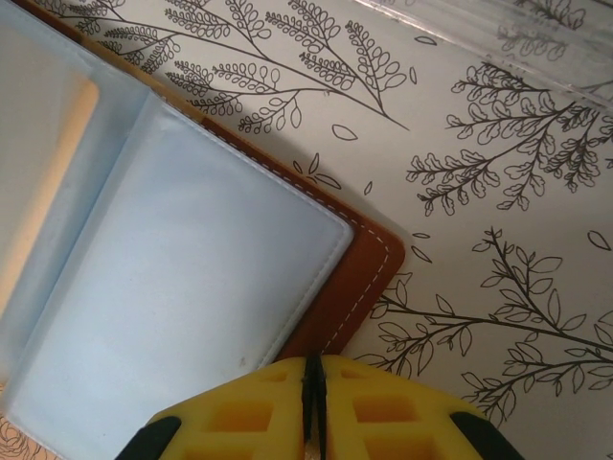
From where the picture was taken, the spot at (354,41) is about 8.7 cm away.
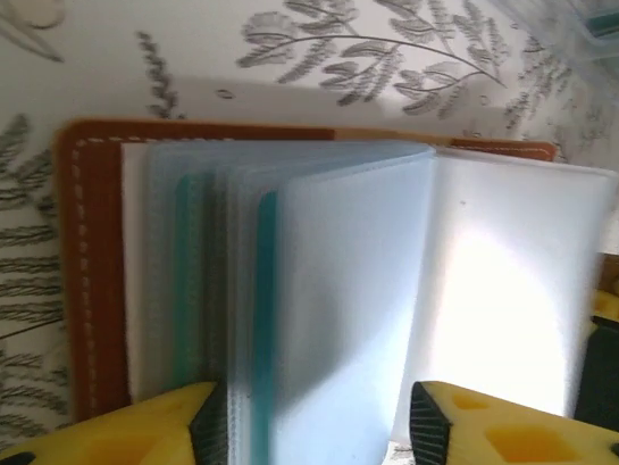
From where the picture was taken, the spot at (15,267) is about 7.1 cm away.
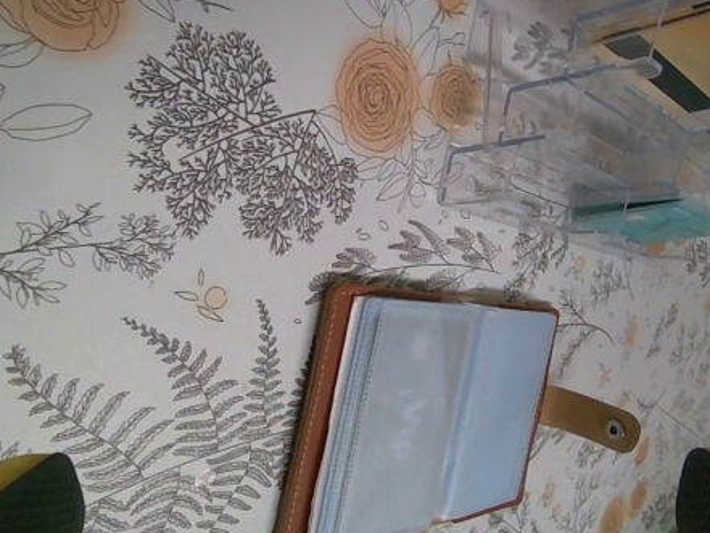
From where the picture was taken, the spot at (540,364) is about 31.0 cm away.
